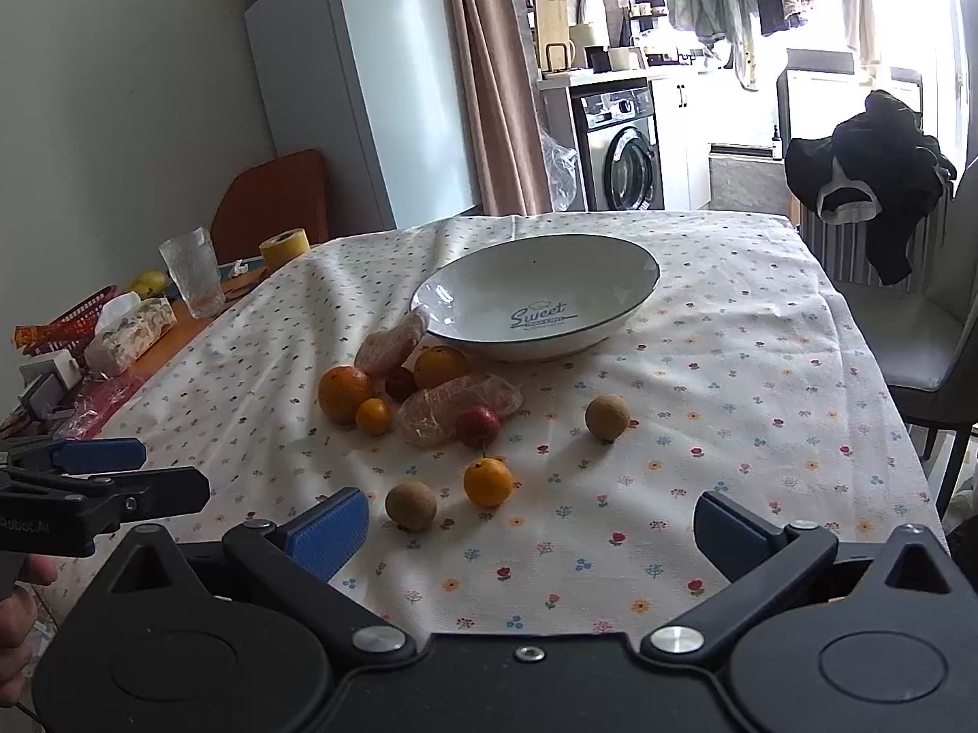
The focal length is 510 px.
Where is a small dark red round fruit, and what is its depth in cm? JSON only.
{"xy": [478, 425], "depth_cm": 29.3}
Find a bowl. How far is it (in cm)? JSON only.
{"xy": [531, 298], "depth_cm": 45.1}
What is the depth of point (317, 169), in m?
1.20
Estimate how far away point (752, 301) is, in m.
0.40
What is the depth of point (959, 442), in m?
0.69
